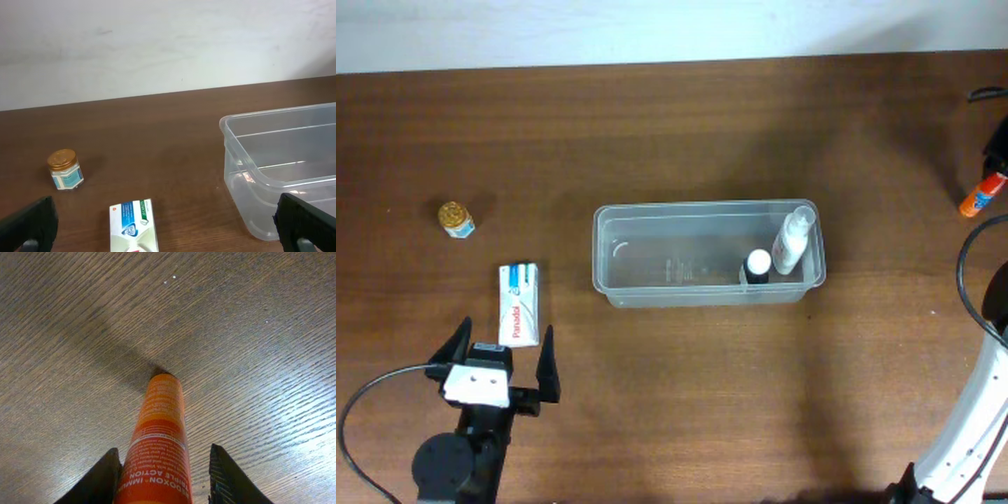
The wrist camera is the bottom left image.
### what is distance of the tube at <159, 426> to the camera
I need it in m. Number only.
0.100

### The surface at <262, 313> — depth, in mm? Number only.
161

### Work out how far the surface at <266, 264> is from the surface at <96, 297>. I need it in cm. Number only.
11.7

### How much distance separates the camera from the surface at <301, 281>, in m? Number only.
0.154

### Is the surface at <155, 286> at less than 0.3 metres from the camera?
Yes

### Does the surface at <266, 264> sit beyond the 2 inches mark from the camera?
Yes

